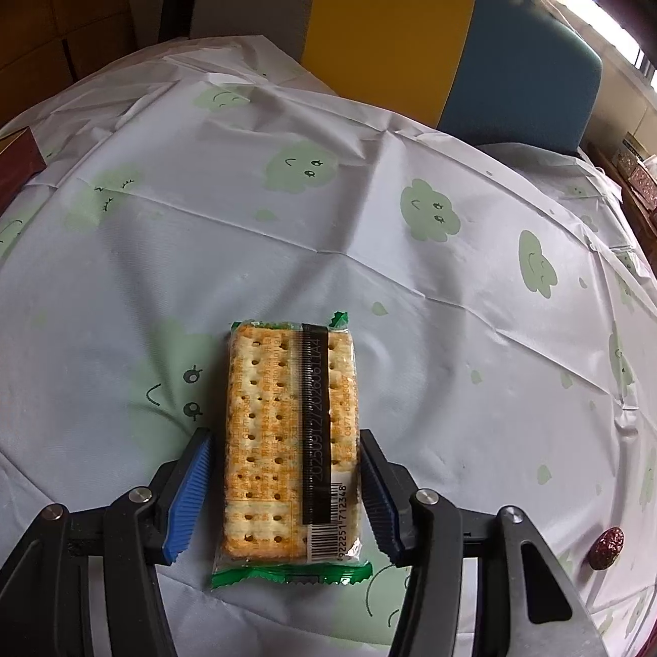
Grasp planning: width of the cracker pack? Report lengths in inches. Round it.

2 inches

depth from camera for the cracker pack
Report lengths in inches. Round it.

4 inches

